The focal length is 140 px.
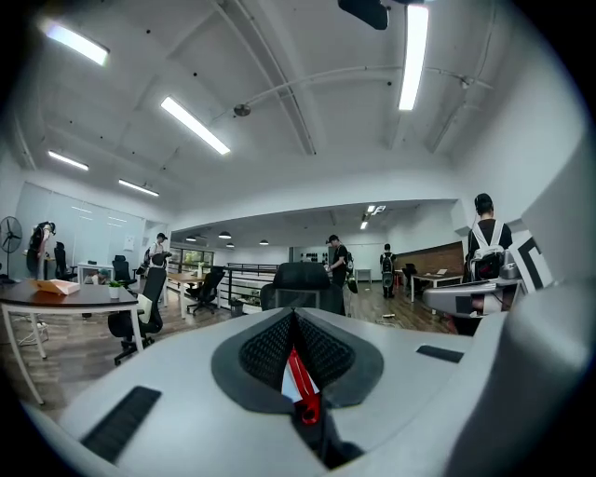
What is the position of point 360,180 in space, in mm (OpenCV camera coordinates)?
(1181, -1067, 2322)

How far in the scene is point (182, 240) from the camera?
461.1cm

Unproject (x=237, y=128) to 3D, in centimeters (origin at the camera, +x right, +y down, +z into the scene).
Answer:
(-113.1, -212.7, 217.1)

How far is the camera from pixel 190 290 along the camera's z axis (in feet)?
7.833

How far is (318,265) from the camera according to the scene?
2.902 ft

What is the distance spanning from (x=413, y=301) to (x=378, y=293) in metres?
1.581

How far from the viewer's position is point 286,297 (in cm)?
84.5

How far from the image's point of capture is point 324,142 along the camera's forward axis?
8.122ft

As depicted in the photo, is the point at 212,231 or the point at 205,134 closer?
the point at 205,134

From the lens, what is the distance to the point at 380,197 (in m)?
2.157

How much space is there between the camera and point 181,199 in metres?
4.324

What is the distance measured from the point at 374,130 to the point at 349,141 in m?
0.531

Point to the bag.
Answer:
(299, 378)

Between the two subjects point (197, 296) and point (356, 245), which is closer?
point (197, 296)

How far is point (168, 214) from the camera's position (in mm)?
4022

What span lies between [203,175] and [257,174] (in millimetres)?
1886

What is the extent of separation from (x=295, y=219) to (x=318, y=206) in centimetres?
249.4
